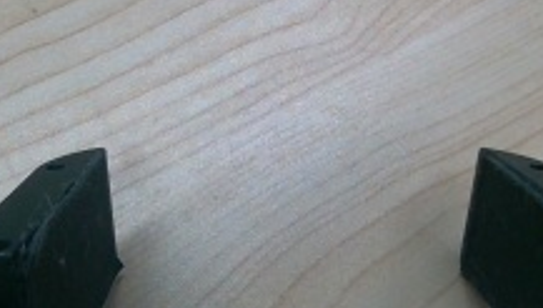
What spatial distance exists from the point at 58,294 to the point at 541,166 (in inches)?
2.96

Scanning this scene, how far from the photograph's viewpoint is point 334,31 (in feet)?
0.437

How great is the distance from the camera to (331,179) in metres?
0.113

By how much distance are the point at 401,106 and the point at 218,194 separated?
0.045 m

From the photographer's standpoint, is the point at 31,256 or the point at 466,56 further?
the point at 466,56

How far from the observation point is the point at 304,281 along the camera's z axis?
0.332 feet

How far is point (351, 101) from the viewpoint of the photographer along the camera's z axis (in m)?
0.123

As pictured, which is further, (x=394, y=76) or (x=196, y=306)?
(x=394, y=76)

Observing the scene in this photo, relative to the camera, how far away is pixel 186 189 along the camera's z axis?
0.110 meters

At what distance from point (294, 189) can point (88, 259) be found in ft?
0.149

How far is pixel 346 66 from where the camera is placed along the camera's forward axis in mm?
128

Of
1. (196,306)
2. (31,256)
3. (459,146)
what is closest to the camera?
(31,256)

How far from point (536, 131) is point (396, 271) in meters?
0.047

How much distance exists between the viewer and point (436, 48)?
0.132 metres

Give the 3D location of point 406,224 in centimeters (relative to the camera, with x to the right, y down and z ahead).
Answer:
(2.7, 1.4, 10.8)

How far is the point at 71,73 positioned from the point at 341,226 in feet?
0.227

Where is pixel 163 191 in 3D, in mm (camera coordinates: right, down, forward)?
(-22, 8, 110)

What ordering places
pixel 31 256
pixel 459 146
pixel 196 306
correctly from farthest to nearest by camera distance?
pixel 459 146, pixel 196 306, pixel 31 256

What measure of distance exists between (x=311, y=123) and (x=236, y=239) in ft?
0.102

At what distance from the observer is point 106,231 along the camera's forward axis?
0.088 metres

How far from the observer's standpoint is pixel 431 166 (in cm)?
11.5

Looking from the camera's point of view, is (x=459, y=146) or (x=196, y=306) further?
(x=459, y=146)

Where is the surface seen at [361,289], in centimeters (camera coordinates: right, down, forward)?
(1.7, 2.6, 10.1)
